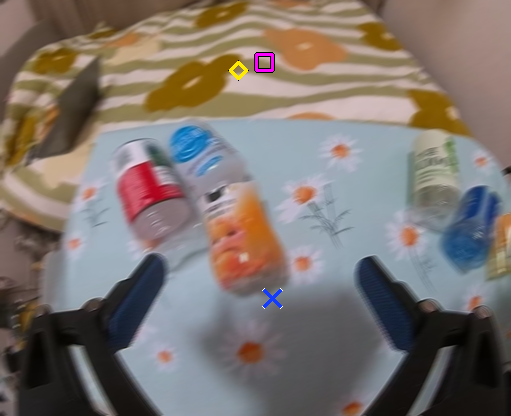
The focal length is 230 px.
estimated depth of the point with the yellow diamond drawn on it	54 cm
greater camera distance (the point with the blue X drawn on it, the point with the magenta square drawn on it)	the point with the magenta square drawn on it
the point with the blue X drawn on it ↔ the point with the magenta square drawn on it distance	61 cm
